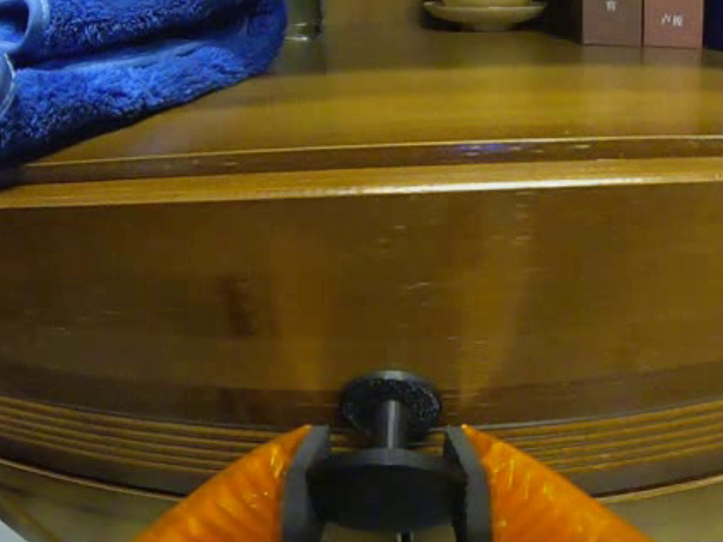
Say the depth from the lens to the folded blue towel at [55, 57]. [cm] 14.4 centimetres
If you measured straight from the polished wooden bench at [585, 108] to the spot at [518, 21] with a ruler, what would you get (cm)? 23.4 centimetres
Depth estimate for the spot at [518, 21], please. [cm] 32.2 centimetres
